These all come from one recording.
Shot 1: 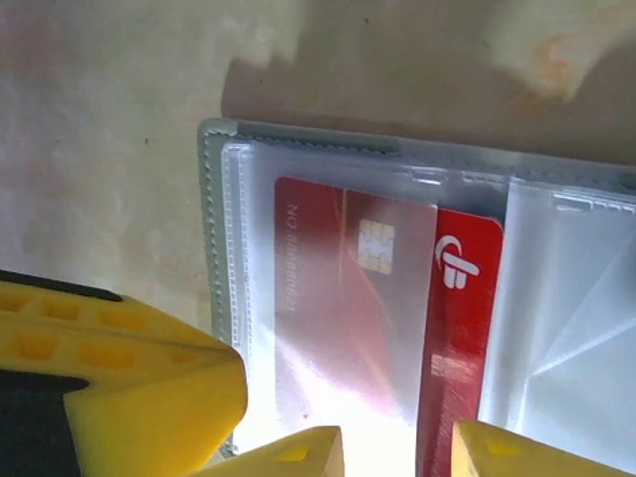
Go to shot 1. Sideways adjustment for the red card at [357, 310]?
0.3 in to the left.
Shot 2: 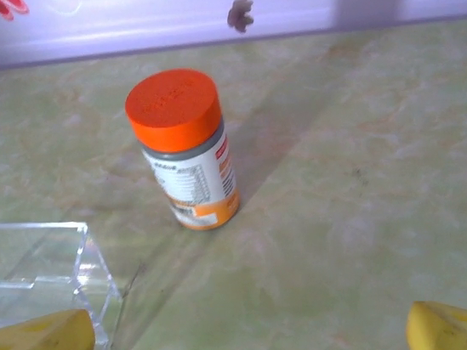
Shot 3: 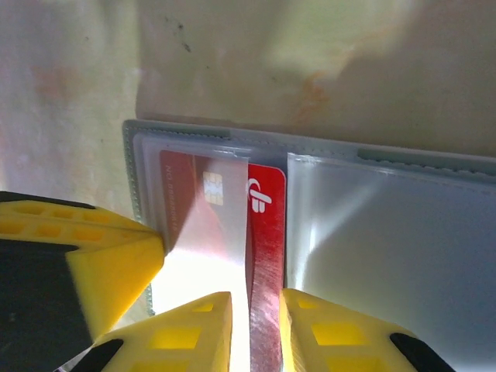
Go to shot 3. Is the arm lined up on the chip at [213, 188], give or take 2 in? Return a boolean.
True
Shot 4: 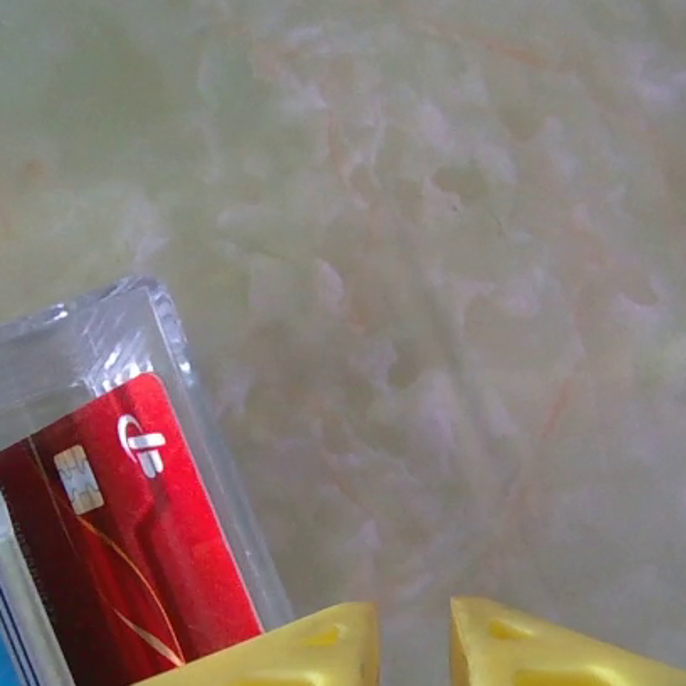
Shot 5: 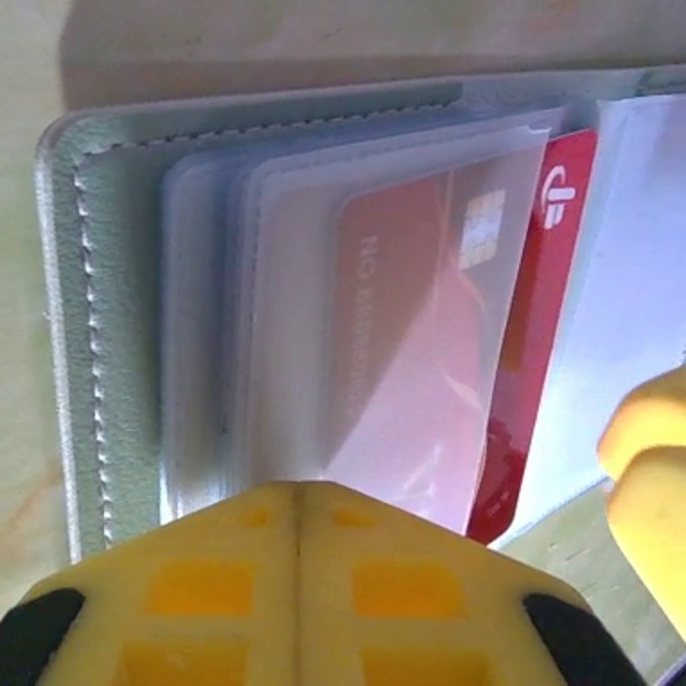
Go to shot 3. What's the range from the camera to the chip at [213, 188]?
4.2 in.
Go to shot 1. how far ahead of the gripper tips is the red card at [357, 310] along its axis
1.2 in.
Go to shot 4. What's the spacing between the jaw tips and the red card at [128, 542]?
2.0 in.
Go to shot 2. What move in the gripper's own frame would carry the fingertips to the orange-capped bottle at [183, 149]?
1.3 in to the left, 0.7 in up and 4.1 in forward.
